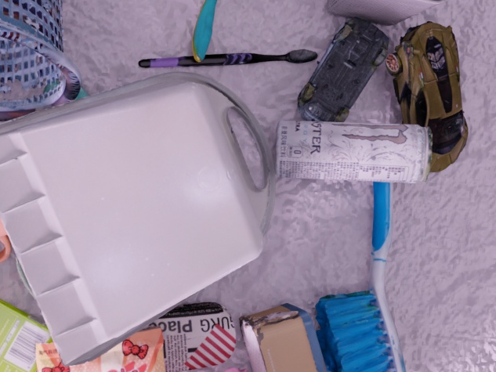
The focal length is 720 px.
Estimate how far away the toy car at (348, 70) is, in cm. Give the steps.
Edges: (372, 22), (312, 121)
True size parallel to the image plane: about 11.9 cm
Apparent size = sqrt((372 - 312)^2 + (121 - 22)^2) = 116 px
Depth = focal length * true size / apparent size = 720 * 11.9 / 116 = 73.9 cm
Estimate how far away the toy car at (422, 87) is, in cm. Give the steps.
Edges: (413, 26), (453, 162)
True size parallel to the image plane: about 14.5 cm
Apparent size = sqrt((453 - 413)^2 + (162 - 26)^2) = 142 px
Depth = focal length * true size / apparent size = 720 * 14.5 / 142 = 73.5 cm
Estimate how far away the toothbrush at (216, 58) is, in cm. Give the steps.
Edges: (137, 62), (318, 55)
True size parallel to the image plane: about 18.7 cm
Apparent size = sqrt((318 - 137)^2 + (62 - 55)^2) = 181 px
Depth = focal length * true size / apparent size = 720 * 18.7 / 181 = 74.4 cm
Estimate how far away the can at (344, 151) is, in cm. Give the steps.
Edges: (276, 149), (431, 154)
True size parallel to the image plane: about 15.4 cm
Apparent size = sqrt((431 - 276)^2 + (154 - 149)^2) = 155 px
Depth = focal length * true size / apparent size = 720 * 15.4 / 155 = 71.5 cm
